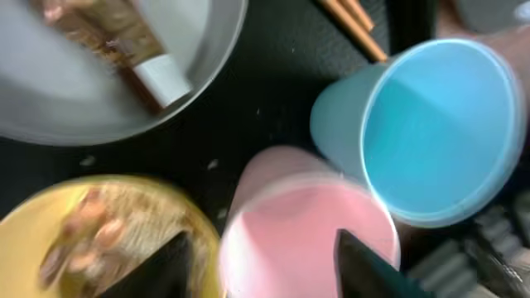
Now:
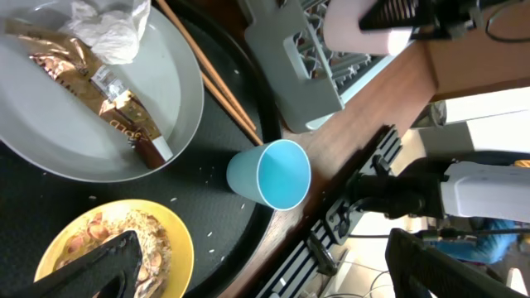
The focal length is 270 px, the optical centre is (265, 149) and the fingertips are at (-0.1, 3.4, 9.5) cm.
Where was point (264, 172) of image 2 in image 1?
[382, 122]
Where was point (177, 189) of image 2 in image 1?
[220, 147]
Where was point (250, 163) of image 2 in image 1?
[352, 103]
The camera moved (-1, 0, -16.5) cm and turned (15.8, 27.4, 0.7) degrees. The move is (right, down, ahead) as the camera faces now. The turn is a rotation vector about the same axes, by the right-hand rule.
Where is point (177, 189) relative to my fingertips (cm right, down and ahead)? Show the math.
Same point in image 1: (220, 147)
Lens distortion: small
With the camera's turn undone = (220, 147) rotated by (-15.8, -27.4, -0.7) degrees = (56, 235)
Shift in x = 56 - 177 = -121 px
Pixels from centre = 56 - 265 = -209 px
Depth = (focal length * move right - pixels from centre * move ahead) / shift = (270 * (-1) - (-209) * (-16.5)) / (-121) = (-270 - 3448.5) / (-121) = -3718.5 / (-121) = 30.7 cm
Right of the camera = (x - centre x) * depth / focal length = (177 - 265) * 30.7 / 270 = -10.0 cm
Down from the camera = (y - centre y) * depth / focal length = (189 - 149) * 30.7 / 270 = 4.5 cm
Offset = (right, down, depth) - fingertips = (-10.0, 4.5, 30.7) - (-0.1, 3.4, 9.5) = (-9.9, 1.1, 21.2) cm
Would closing now pinch that exact spot? no
